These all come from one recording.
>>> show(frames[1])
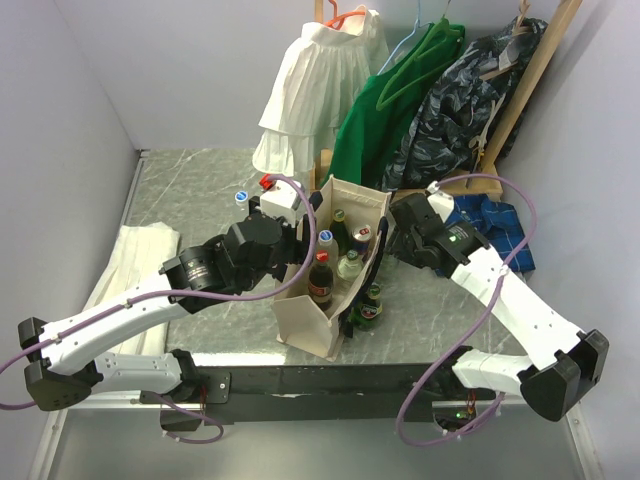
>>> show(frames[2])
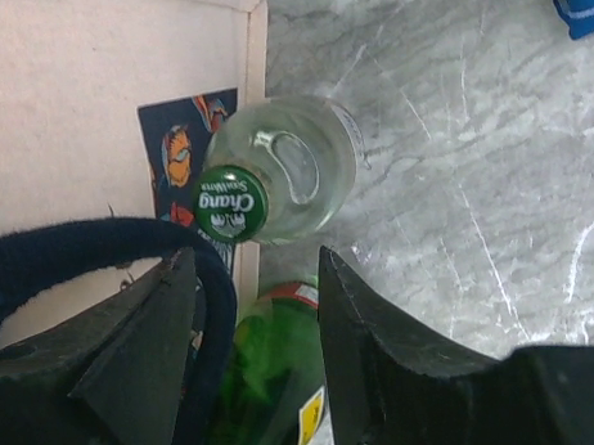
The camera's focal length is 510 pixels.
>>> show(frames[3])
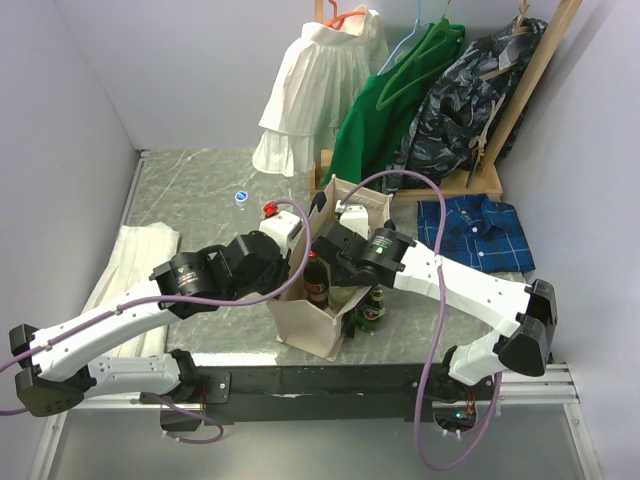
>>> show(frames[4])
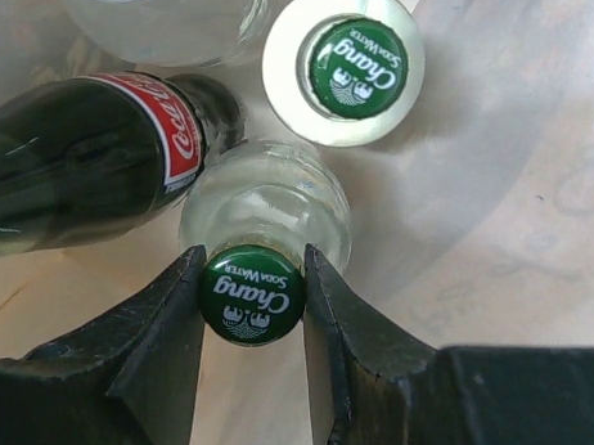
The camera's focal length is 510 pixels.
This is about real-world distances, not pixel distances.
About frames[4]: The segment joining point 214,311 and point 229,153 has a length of 9.2 centimetres.
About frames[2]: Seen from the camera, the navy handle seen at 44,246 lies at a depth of 11.0 centimetres.
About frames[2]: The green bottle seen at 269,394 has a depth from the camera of 24.3 centimetres.
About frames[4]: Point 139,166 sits 15.7 centimetres from the camera.
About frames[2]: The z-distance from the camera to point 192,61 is 22.4 centimetres.
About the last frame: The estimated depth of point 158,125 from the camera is 16.5 centimetres.
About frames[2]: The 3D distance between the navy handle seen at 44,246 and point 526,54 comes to 27.4 centimetres.
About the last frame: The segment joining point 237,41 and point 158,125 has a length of 3.8 centimetres.
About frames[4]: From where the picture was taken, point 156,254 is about 32.4 centimetres away.
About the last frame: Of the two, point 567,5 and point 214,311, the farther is point 567,5.
